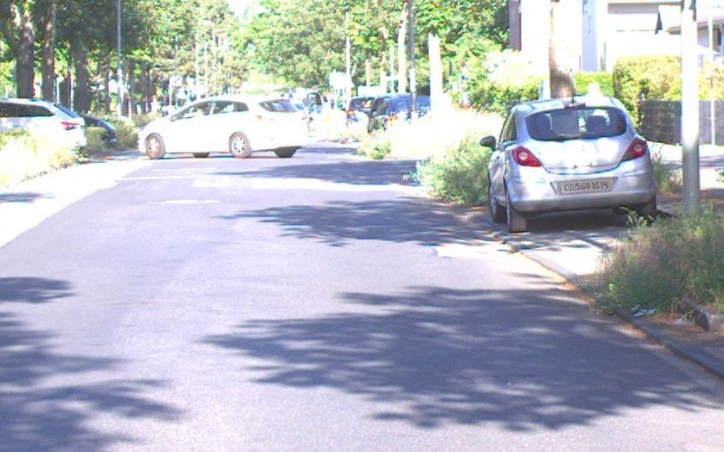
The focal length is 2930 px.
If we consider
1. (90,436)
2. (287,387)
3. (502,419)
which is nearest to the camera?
(90,436)

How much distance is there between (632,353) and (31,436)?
229 inches

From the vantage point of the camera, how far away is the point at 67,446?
490 inches

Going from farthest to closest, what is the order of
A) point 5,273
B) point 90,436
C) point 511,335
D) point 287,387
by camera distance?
point 5,273, point 511,335, point 287,387, point 90,436

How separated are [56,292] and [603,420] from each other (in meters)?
8.98

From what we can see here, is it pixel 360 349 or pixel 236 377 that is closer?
pixel 236 377

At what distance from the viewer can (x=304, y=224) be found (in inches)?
1280

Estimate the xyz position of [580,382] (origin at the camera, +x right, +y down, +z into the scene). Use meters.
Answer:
(1.19, 0.84, 15.91)

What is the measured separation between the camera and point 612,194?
32669mm

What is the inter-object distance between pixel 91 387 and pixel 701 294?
658 centimetres

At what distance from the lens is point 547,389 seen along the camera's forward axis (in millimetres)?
15536

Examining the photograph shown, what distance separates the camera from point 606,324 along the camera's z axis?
20.3 m

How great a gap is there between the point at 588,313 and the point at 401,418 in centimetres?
742

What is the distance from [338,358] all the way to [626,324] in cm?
419

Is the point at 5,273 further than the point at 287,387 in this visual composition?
Yes

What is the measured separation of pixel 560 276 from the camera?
25243mm

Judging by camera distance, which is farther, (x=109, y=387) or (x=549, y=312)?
(x=549, y=312)

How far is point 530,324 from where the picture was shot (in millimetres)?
19829

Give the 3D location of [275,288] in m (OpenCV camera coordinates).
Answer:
(-0.66, 0.47, 22.47)

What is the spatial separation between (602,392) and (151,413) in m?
2.75

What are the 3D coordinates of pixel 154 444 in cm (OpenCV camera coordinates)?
(-89, 93, 1263)

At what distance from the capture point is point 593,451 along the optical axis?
12.9 meters

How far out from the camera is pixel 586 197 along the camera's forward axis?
107ft
